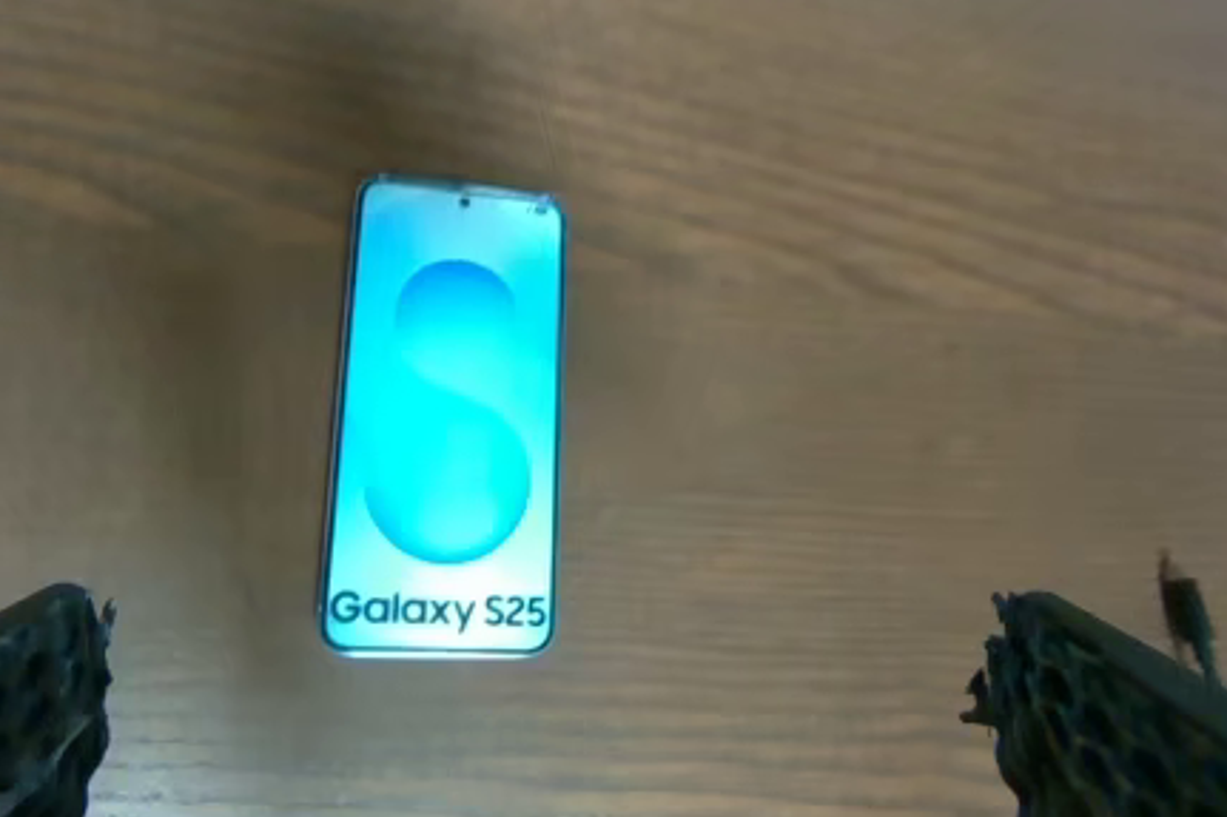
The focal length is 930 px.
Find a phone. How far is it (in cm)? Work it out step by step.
Pixel: (439, 528)
Edge pixels: (437, 655), (448, 182)
Span in pixels = sqrt((448 - 437)**2 + (655 - 182)**2) = 473 px
True span ~ 14.7 cm
Depth = focal length * true span / span in pixels = 930 * 14.7 / 473 = 28.9 cm
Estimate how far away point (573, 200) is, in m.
0.33
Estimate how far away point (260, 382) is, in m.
0.28
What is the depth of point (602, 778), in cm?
28.0
